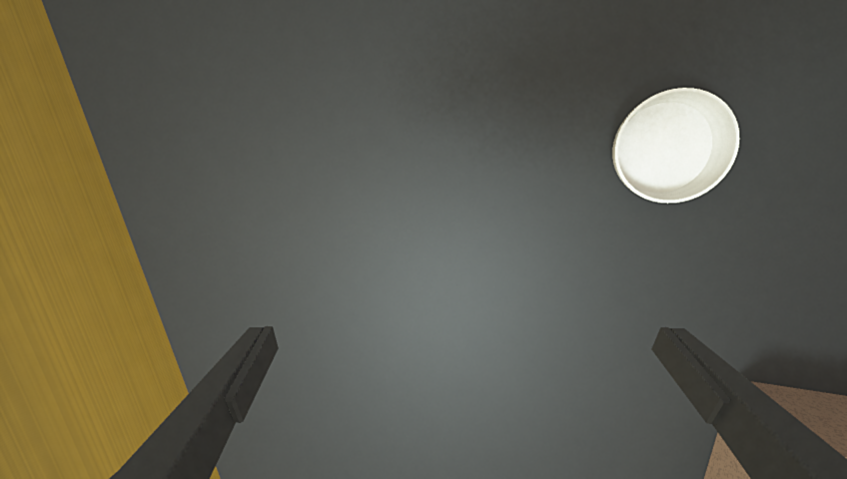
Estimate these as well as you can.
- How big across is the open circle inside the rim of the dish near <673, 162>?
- 57 millimetres.
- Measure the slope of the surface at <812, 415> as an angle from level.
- 90°.
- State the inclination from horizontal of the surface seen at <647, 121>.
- 0°.
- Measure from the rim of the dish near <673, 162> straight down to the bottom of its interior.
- 15 millimetres.
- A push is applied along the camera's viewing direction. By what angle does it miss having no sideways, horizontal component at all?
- 16°.
